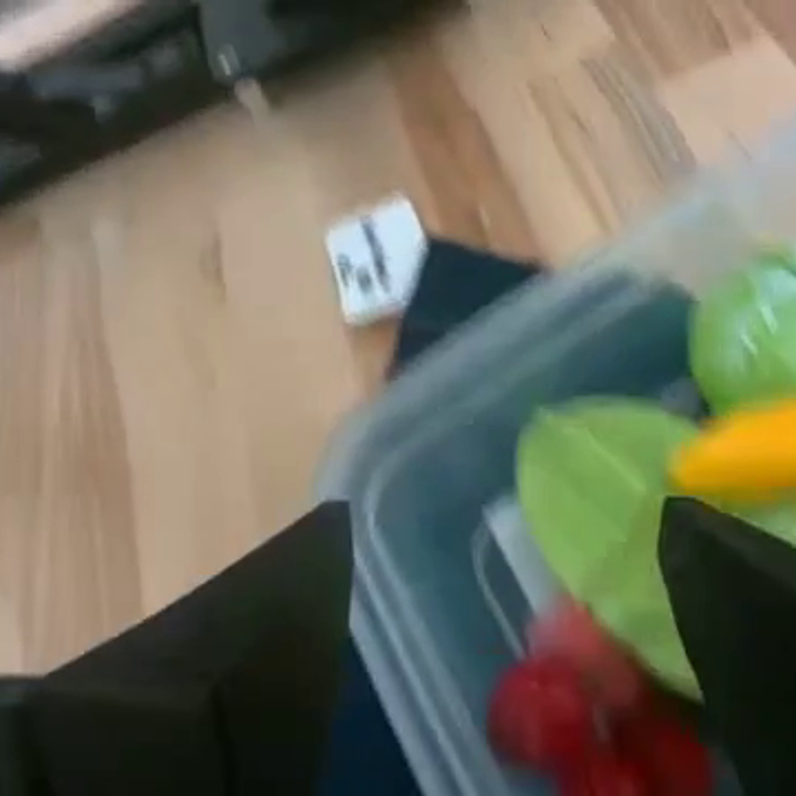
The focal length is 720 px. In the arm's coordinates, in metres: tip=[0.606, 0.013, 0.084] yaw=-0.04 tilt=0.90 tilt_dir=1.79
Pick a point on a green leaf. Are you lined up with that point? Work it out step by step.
Green leaf: at (602, 520)
Where the gripper would land if lowered straight down: (564, 604)
Offset right in the picture: about 0.010 m
Offset up in the picture: about 0.015 m
Picture right, in the arm's axes = (cos(yaw), sin(yaw)) = (cos(-0.04), sin(-0.04)) = (0.999, -0.040)
Picture up, in the arm's axes = (-sin(yaw), cos(yaw)) = (0.040, 0.999)
Move = offset right * picture right + offset up * picture up = 0.010 * (0.999, -0.040) + 0.015 * (0.040, 0.999) = (0.011, 0.015) m
New position = tip + move = (0.606, 0.013) + (0.011, 0.015) = (0.617, 0.028) m
Distance to move = sqrt(0.011^2 + 0.015^2) = 0.019 m
Lined up (within 0.02 m)? 0.019 < 0.02, so yes
